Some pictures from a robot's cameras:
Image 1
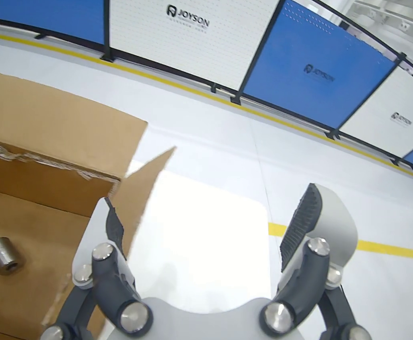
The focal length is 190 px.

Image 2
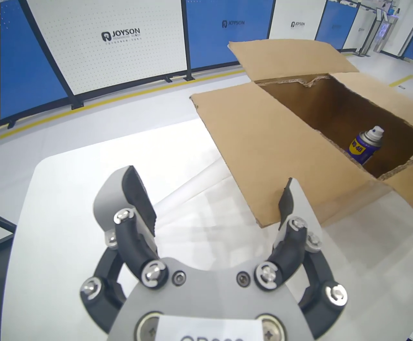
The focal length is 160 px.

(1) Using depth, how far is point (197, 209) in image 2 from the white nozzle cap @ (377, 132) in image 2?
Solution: Around 0.35 m.
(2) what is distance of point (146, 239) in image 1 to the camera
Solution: Around 0.41 m.
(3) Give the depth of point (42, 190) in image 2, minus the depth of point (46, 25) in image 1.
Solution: -1.54 m.
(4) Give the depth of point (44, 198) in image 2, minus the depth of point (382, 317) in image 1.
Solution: -0.79 m.
